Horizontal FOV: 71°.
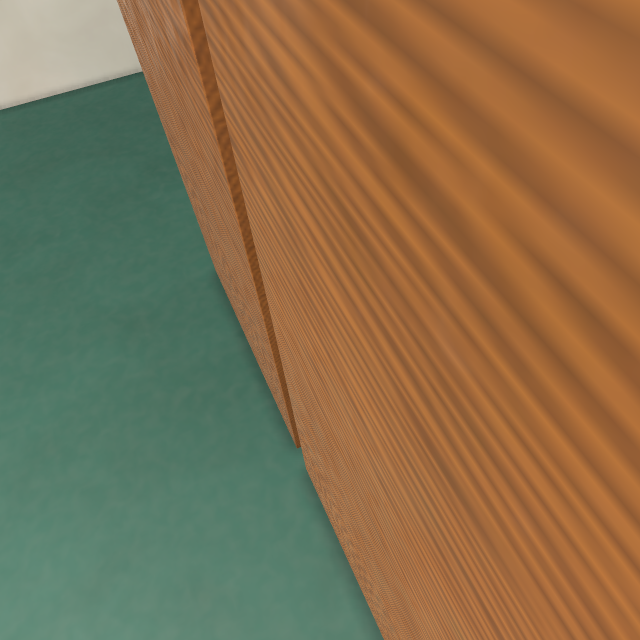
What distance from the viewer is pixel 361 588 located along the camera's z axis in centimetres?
104.2

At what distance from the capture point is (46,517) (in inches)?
46.42

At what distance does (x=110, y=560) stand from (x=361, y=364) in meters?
1.183

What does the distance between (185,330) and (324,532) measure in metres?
0.763

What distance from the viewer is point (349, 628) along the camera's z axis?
3.378 feet

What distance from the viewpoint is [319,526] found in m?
1.147

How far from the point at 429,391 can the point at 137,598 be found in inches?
47.65

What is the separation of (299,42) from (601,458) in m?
0.156

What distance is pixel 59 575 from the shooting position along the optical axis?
3.629 ft

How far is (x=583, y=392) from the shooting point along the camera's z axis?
9.3 centimetres

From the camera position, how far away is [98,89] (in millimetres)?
2261

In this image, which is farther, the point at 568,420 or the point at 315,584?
the point at 315,584

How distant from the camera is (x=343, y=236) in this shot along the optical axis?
0.193m

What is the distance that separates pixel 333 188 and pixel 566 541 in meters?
0.143

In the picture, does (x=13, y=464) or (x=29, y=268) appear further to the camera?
(x=29, y=268)

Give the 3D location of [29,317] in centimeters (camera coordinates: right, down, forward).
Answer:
(-99.5, -0.9, 152.4)

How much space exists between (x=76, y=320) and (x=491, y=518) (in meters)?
1.616

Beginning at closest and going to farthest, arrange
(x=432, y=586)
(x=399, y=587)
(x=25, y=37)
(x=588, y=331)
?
(x=588, y=331) → (x=432, y=586) → (x=399, y=587) → (x=25, y=37)

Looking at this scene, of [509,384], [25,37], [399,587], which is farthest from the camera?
[25,37]

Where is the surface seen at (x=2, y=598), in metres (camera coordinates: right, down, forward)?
(-0.773, 0.678, 1.084)

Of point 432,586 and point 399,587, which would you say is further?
point 399,587

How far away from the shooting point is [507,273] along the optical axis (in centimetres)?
10.1

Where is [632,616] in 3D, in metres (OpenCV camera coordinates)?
(0.076, 0.072, 0.108)
